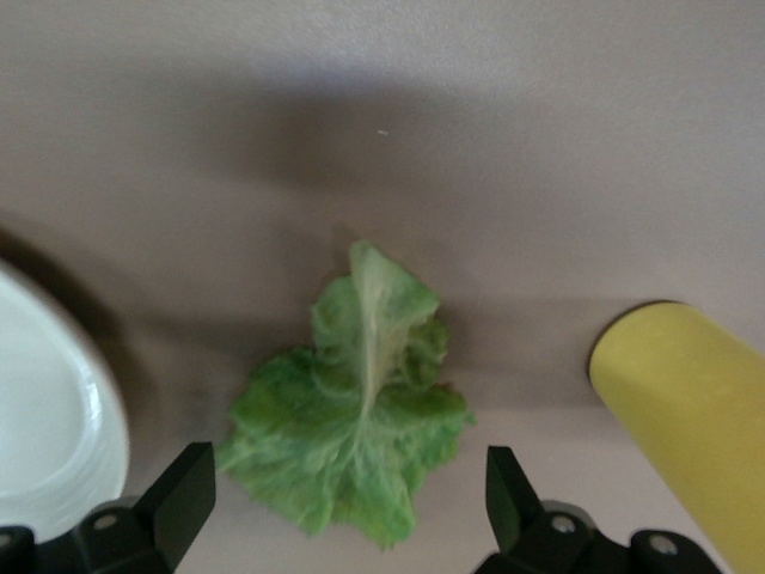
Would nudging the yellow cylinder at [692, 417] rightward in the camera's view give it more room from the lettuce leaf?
Yes
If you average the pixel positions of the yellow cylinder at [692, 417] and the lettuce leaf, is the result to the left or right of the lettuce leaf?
Right
